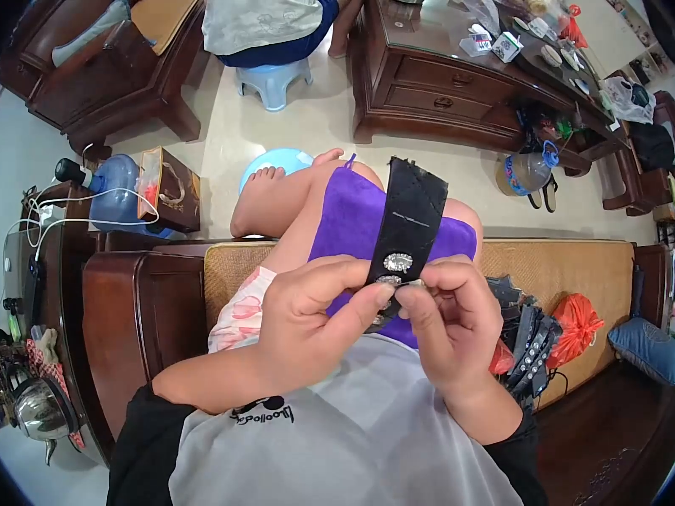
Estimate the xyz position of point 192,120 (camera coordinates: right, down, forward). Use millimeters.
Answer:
(-594, -539, 834)

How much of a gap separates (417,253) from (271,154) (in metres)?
0.70

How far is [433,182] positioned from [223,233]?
0.97m

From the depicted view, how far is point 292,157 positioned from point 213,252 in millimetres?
386

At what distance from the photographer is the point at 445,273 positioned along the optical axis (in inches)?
6.27

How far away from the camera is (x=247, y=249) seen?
20.66 inches

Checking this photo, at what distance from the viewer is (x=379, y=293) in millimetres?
161

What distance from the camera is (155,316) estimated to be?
1.044 feet

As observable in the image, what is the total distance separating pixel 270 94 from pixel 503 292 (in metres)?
1.08

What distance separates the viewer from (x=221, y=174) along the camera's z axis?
948mm

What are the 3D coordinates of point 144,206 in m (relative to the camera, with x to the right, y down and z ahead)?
(-0.594, -0.144, 0.628)

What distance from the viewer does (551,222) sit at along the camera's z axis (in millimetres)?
1035

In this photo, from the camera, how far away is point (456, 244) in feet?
1.31

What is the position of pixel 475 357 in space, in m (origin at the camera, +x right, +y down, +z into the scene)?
(0.095, 0.073, 0.152)

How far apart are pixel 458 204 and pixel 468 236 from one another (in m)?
0.08

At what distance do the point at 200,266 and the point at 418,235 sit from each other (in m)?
0.50

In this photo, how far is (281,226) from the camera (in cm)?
46.7

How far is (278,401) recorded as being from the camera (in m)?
0.20
